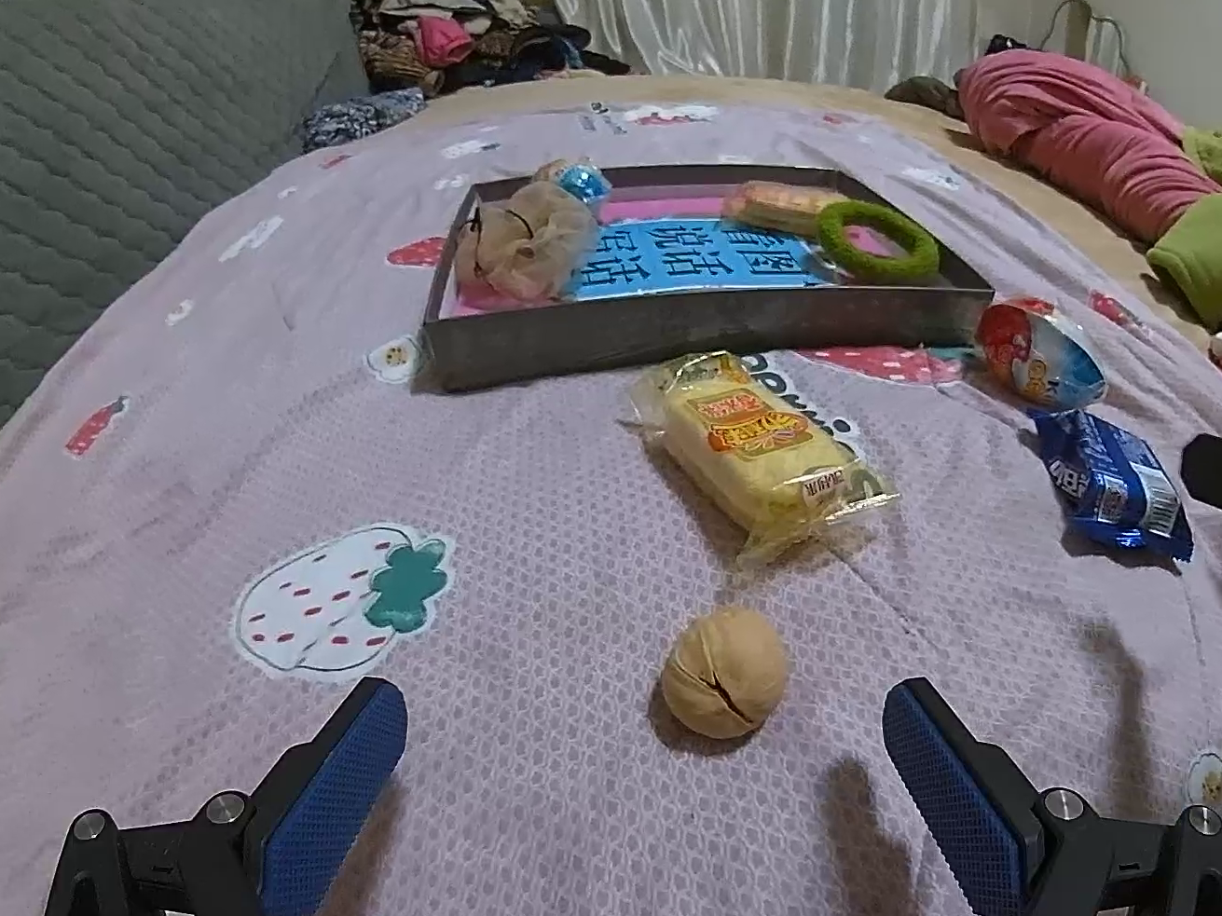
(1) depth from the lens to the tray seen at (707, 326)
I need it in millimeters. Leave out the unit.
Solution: 260
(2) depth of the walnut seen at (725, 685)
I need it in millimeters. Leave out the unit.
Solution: 129
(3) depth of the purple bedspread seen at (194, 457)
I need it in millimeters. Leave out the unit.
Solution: 210
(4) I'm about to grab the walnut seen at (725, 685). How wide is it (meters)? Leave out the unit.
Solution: 0.033
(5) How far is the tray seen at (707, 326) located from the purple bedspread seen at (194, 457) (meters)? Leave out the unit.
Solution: 0.255
